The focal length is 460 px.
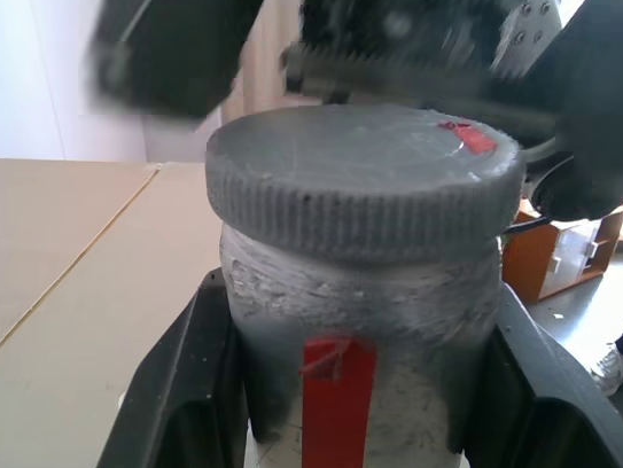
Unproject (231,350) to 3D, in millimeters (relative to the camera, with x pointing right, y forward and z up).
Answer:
(-12, 65, -17)

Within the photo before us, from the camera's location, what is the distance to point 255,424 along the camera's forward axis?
0.245 feet

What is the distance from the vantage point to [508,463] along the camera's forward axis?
0.208 feet

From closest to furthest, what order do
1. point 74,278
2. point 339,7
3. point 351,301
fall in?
point 351,301 < point 339,7 < point 74,278

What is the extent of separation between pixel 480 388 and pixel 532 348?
11mm

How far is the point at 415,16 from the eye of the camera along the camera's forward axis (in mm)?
92

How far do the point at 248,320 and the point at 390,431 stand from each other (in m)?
0.03

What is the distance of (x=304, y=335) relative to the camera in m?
0.06

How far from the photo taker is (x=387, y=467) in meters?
0.07

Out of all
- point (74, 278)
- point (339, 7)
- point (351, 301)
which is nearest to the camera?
point (351, 301)

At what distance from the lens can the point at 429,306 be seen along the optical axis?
0.192 ft

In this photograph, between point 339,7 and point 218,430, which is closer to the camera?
point 218,430

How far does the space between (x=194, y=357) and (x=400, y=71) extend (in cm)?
7.2

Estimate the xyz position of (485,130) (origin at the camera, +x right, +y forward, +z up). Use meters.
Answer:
(0.027, 0.070, 0.016)

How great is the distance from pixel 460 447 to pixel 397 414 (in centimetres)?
2.0

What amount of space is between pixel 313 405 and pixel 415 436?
0.02 meters

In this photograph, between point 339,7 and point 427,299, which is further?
point 339,7

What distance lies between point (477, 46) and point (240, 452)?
8.8cm

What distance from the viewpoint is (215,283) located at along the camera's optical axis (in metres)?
0.07

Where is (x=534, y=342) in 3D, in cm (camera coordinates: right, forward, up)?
(3.2, 6.5, -1.6)

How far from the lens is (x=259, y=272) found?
0.196 ft

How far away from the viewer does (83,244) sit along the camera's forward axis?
0.47m
